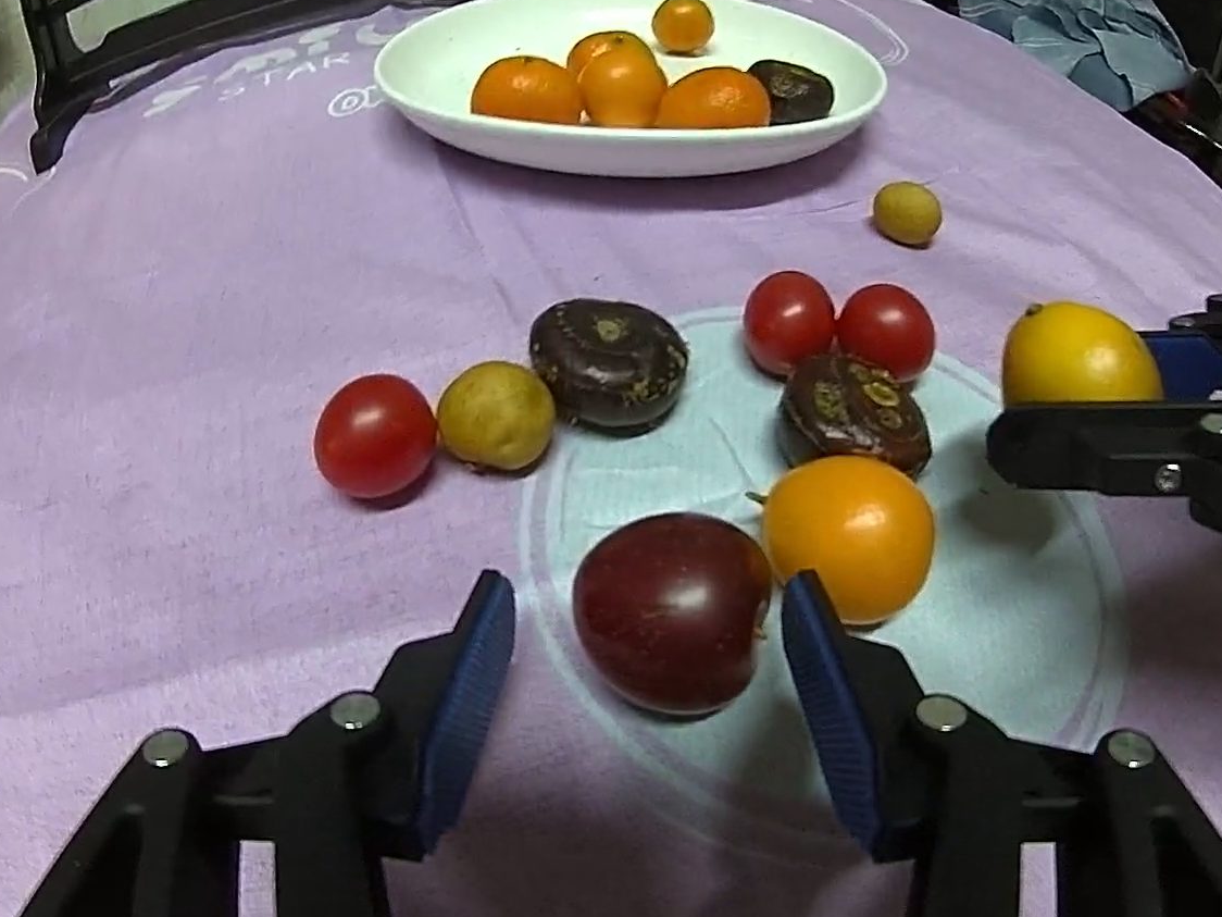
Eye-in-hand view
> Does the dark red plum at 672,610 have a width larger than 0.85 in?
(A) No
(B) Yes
B
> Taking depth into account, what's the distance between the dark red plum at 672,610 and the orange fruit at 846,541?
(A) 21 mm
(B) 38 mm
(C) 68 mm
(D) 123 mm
B
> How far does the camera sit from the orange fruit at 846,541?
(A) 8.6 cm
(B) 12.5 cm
B
